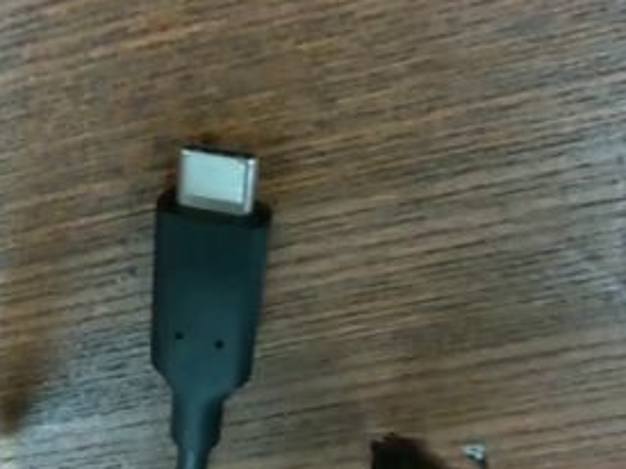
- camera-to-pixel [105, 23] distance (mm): 70
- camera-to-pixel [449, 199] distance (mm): 85
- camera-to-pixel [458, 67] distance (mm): 77
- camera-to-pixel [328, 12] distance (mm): 72
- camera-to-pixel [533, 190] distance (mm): 86
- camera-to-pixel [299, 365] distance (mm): 95
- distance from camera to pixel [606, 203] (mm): 88
